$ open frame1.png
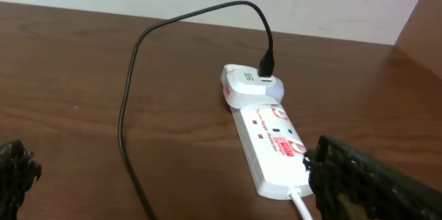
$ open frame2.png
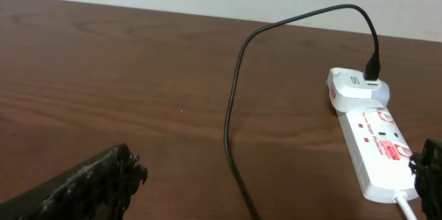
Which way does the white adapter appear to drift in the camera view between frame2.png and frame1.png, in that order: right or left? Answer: Left.
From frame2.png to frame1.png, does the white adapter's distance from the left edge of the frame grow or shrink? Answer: Shrink.
